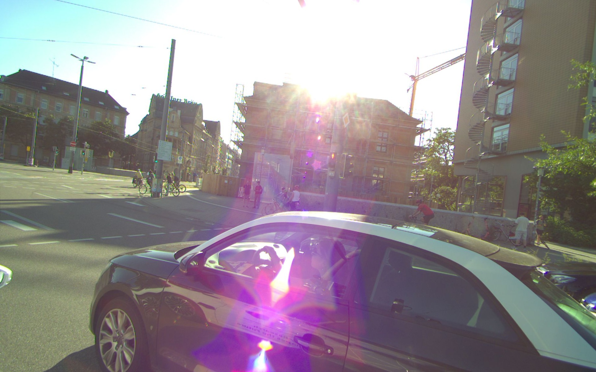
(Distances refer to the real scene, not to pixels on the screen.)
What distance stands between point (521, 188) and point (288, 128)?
2444cm

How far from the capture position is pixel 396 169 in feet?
118

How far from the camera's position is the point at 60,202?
12497mm

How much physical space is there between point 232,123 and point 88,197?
19.6 meters

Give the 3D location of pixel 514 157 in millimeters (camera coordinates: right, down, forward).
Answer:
(21871, -3579, 31152)

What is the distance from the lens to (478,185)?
31.9 m

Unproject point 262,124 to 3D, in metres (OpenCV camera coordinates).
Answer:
(-4.25, -7.74, 35.27)

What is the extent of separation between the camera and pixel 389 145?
116ft

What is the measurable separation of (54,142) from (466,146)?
256 ft

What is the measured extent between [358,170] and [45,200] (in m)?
29.1

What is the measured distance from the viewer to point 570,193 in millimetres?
22546

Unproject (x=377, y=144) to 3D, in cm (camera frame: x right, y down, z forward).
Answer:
(1052, -645, 4114)

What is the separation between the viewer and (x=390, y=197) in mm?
32048

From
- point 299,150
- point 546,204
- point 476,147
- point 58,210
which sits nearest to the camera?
point 58,210

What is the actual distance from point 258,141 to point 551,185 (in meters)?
27.3

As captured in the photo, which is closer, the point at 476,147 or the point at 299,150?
the point at 299,150

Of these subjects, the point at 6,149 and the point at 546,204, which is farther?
the point at 6,149

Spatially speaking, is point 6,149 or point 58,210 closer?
point 58,210

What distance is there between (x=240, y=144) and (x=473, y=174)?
28620 mm

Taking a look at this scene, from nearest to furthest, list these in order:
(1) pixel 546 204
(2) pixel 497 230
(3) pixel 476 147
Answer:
(2) pixel 497 230
(1) pixel 546 204
(3) pixel 476 147

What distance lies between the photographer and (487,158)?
34682mm

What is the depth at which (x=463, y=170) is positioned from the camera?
39824 mm

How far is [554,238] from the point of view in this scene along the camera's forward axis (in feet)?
72.8
